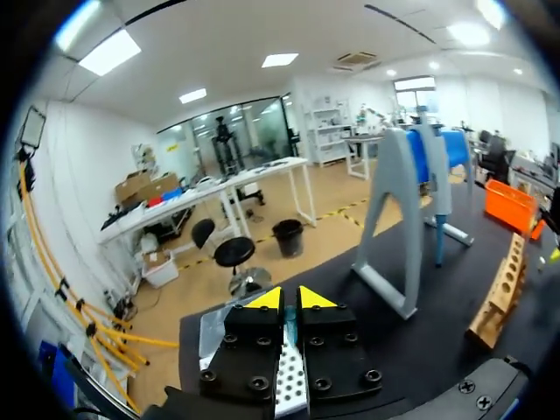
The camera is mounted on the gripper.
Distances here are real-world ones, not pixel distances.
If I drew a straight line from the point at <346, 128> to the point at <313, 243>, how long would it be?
13.0 ft
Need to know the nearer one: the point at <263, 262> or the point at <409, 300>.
the point at <409, 300>
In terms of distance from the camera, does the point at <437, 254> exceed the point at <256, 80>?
no
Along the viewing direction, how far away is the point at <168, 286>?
5.1 ft
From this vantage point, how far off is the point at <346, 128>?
14.5 ft
